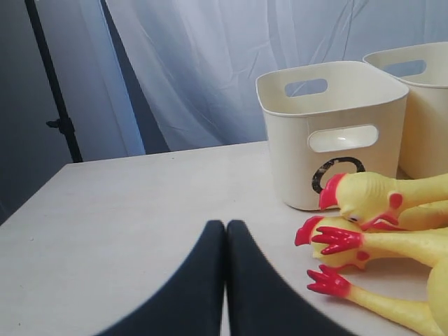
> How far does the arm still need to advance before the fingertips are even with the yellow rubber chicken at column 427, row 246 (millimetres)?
About 148 millimetres along the axis.
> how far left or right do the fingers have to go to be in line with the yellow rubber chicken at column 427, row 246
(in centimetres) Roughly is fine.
Maybe 17 centimetres to the right.
